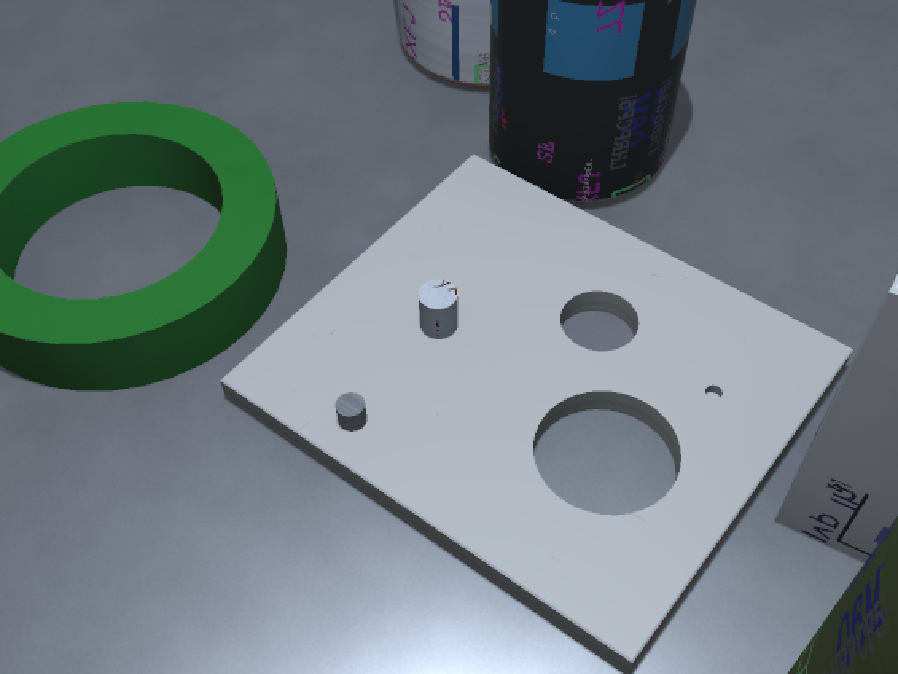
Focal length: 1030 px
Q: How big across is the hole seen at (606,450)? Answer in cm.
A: 4.3
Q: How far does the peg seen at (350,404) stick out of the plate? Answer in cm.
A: 0.8
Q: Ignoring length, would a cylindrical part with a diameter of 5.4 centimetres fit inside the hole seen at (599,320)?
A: No
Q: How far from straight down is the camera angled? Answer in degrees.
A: 39
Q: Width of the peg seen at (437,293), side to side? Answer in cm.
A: 1.2
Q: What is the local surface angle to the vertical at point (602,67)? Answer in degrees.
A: 0
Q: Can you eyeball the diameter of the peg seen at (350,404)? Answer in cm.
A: 0.9
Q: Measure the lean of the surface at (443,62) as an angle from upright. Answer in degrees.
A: 0
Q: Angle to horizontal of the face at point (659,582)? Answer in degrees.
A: 0
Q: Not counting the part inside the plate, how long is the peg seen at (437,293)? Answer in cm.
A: 1.5
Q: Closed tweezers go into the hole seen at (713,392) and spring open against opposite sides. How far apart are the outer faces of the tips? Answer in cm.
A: 0.5
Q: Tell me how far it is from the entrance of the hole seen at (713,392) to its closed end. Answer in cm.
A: 0.3
